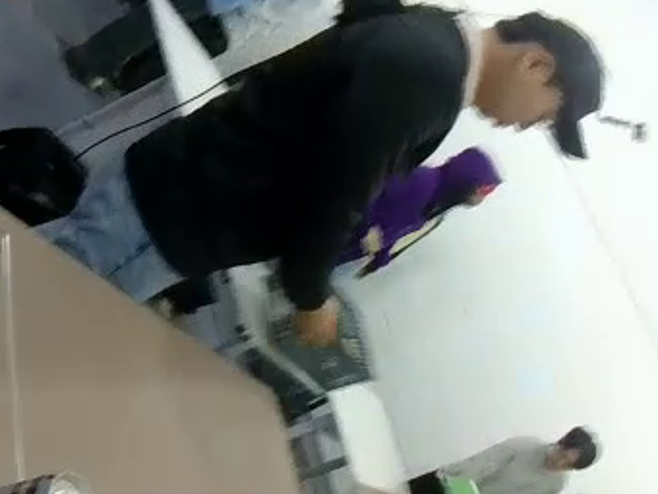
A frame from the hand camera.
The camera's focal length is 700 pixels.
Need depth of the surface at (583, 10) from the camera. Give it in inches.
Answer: Its depth is about 190.0 in.
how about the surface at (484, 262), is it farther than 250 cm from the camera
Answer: yes
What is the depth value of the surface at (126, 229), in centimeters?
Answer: That's 110.3 cm.
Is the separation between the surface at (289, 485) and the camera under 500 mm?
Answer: no
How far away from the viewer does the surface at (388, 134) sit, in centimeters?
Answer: Close to 100.7 cm.
